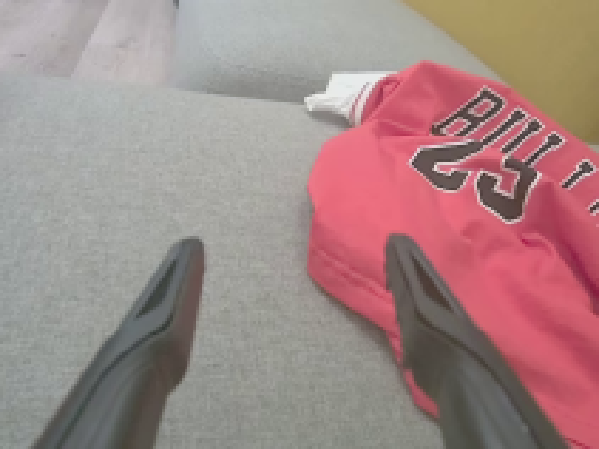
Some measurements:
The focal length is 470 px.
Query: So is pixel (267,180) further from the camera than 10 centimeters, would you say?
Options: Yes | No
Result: Yes
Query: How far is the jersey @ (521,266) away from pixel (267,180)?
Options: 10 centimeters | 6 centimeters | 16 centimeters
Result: 16 centimeters
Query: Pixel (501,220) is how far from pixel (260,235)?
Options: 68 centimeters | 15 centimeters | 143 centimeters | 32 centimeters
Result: 15 centimeters
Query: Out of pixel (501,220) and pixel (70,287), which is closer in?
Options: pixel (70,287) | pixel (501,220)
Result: pixel (70,287)
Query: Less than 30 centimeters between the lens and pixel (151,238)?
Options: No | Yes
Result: Yes
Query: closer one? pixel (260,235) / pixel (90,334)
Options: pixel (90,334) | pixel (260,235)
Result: pixel (90,334)
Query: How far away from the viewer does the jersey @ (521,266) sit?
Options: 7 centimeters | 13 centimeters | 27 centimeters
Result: 27 centimeters
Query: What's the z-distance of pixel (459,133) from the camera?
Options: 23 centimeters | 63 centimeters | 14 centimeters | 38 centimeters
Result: 38 centimeters
